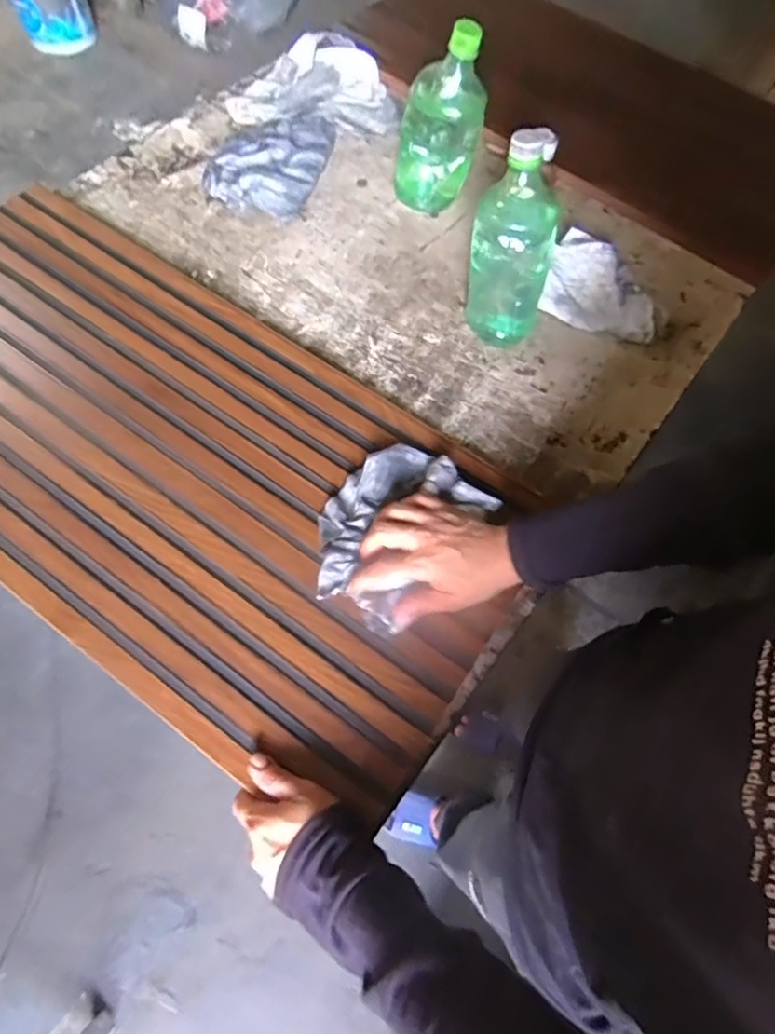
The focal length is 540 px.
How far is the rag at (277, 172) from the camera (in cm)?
72.9
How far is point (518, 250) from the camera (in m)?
0.523
